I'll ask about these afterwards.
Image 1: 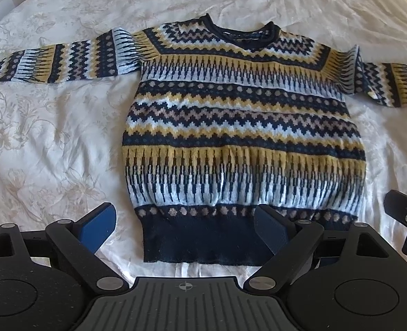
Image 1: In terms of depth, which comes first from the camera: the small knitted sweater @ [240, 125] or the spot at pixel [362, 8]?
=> The small knitted sweater @ [240, 125]
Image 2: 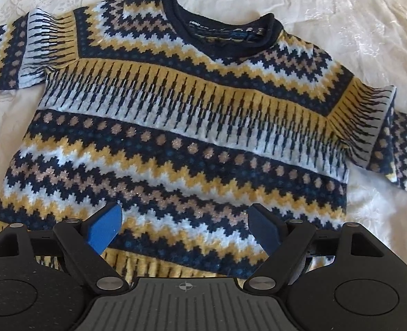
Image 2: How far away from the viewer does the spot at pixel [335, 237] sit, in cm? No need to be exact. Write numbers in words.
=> Nine centimetres
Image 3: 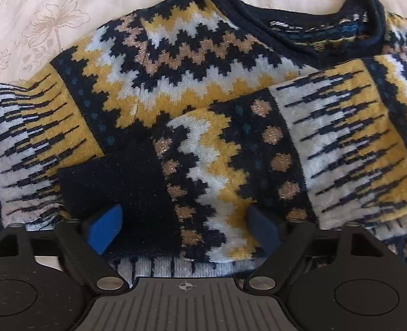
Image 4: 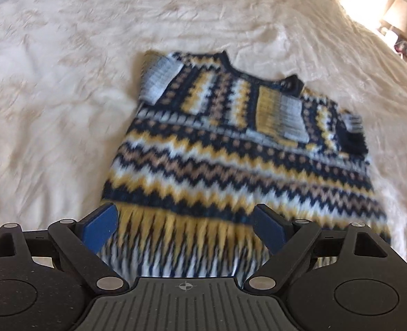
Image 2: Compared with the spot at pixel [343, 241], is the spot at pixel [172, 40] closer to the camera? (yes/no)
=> No
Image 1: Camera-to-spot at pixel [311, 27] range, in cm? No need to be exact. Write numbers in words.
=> Fifty-four centimetres
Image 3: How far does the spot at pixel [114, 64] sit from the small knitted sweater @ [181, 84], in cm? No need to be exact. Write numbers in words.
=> Five centimetres
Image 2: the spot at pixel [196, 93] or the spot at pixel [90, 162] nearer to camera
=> The spot at pixel [90, 162]
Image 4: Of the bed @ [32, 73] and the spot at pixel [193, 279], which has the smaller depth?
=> The spot at pixel [193, 279]
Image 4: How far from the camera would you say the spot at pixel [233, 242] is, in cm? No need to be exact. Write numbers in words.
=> Twenty-five centimetres
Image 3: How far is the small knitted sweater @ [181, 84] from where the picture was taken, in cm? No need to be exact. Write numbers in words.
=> Sixteen centimetres
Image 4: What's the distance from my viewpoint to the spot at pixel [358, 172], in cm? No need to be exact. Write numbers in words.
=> Thirty-five centimetres
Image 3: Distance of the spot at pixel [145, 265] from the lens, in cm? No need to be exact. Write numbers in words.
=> Thirteen centimetres
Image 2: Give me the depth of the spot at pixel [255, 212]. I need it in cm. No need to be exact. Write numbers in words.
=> Thirteen centimetres
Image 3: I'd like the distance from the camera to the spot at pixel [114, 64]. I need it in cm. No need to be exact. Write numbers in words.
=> Sixteen centimetres
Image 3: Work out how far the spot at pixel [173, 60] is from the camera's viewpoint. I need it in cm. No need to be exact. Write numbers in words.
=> Sixteen centimetres
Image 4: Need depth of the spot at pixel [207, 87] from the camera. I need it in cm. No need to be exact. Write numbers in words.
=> Thirty-nine centimetres
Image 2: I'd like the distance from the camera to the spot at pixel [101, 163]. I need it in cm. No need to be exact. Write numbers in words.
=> Twenty-four centimetres
